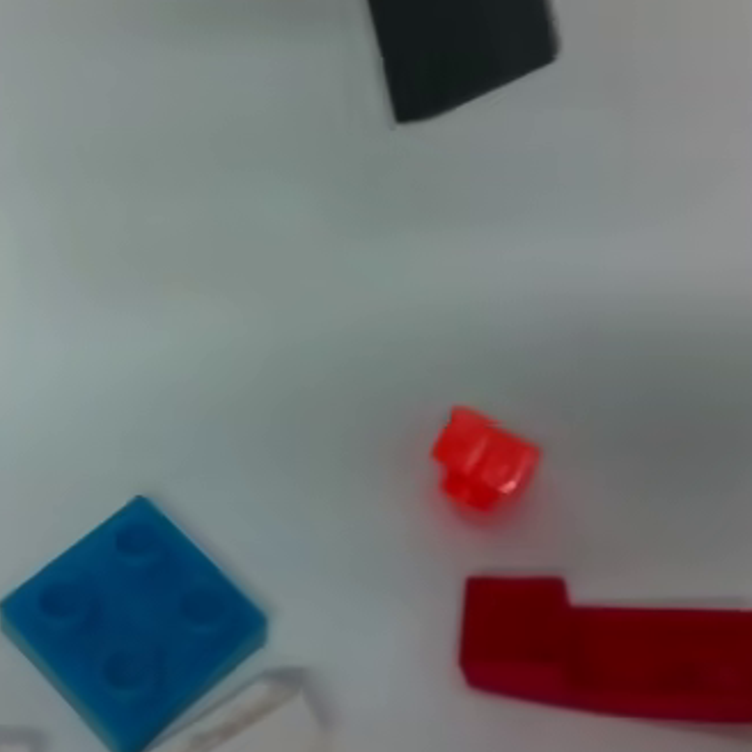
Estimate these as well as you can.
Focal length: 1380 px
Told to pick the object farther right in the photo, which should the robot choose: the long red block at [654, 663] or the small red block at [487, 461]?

the long red block

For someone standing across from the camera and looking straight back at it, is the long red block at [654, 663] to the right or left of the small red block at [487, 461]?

left

